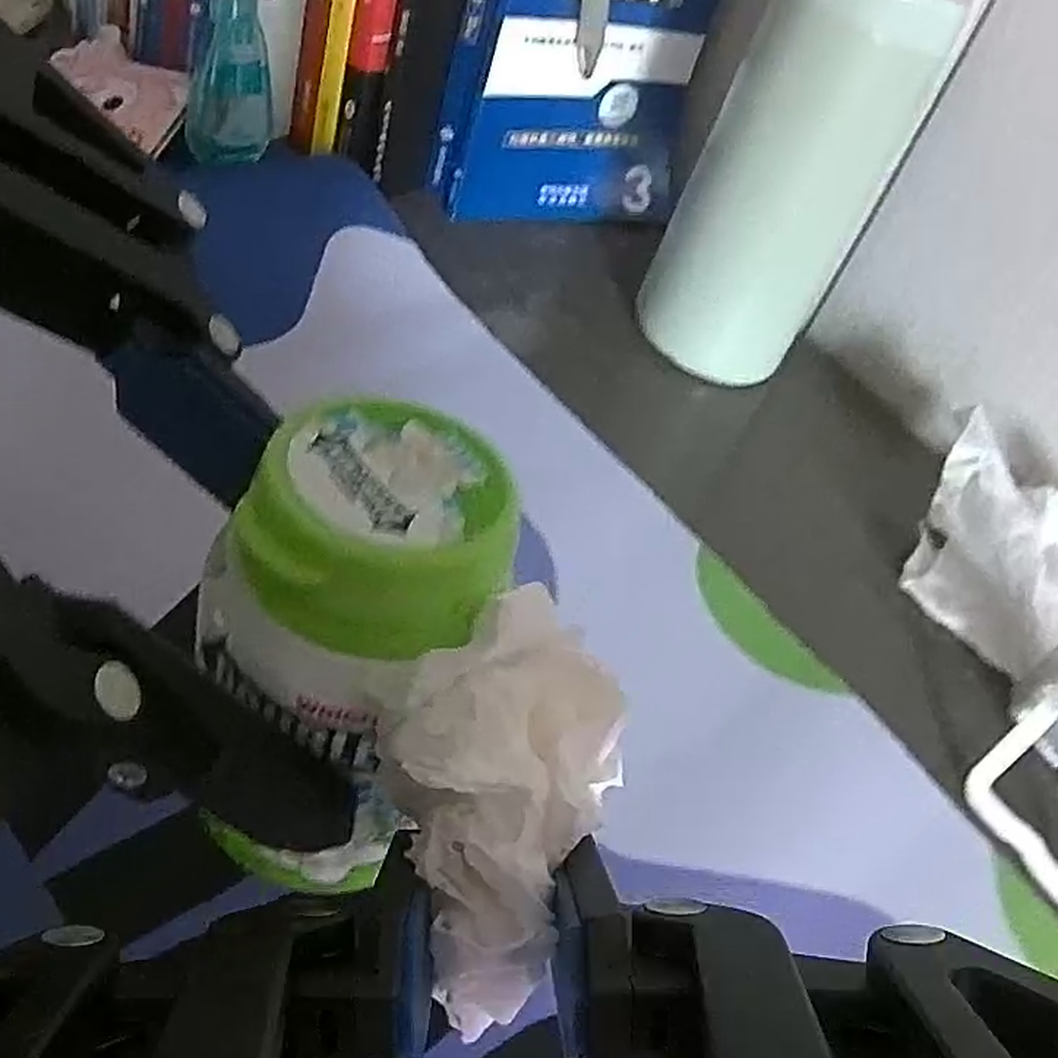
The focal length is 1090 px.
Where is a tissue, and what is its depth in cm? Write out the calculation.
Pixel: (505, 735)
Endpoints: (381, 765), (577, 842)
Span in pixels = sqrt((577 - 381)^2 + (842 - 765)^2) = 211 px
Real span: about 2.6 cm
Distance = focal length * real span / span in pixels = 1090 * 2.6 / 211 = 13.4 cm
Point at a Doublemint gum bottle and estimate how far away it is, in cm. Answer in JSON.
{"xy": [368, 543], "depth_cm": 13.5}
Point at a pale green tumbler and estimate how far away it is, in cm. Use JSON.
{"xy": [839, 73], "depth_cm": 29.7}
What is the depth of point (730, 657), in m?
0.308
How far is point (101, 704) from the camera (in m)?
0.114
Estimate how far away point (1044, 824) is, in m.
0.300
